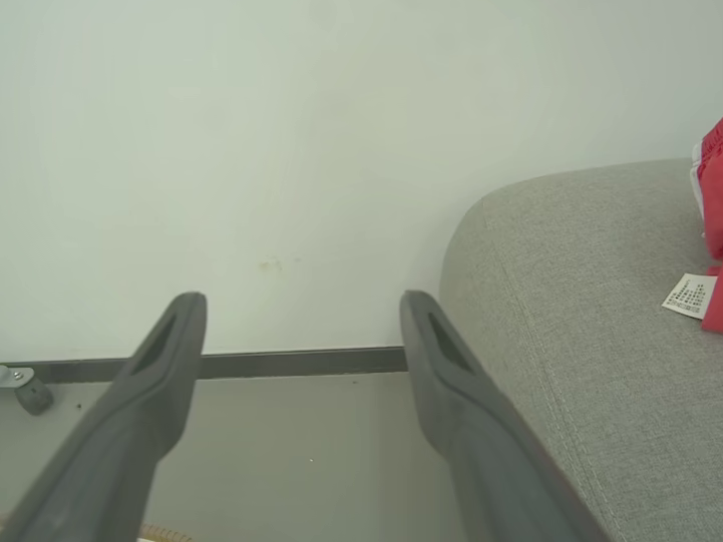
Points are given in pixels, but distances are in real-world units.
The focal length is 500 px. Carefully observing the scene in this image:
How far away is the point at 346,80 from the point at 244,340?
43.5cm

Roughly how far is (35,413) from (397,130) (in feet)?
2.496

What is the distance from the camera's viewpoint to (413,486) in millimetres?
623

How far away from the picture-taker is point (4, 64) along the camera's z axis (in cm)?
56.6

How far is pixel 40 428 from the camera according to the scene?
0.756 m

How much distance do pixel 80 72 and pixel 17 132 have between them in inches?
5.39

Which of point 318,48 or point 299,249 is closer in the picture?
point 318,48

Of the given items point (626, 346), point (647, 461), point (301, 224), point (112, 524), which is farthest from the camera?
point (301, 224)

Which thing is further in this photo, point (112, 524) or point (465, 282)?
point (465, 282)

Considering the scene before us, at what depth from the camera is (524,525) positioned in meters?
0.062

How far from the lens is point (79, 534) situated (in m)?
0.055

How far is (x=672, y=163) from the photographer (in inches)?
20.11

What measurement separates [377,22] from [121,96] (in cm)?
32.0

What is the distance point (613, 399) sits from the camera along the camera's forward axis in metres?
0.271

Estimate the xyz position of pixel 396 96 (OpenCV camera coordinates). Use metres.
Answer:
(0.039, -0.203, 0.575)

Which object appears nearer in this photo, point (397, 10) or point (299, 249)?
point (397, 10)

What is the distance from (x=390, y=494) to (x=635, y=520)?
0.440 meters

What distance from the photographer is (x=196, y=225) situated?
675 millimetres

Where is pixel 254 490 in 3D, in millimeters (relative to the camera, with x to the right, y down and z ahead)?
(-145, 296, 634)

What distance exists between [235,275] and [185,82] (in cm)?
27.3

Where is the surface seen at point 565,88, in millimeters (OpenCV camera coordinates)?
(224, -203, 562)

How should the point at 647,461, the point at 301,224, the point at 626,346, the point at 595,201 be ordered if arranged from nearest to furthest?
the point at 647,461, the point at 626,346, the point at 595,201, the point at 301,224

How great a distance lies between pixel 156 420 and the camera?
0.079 metres
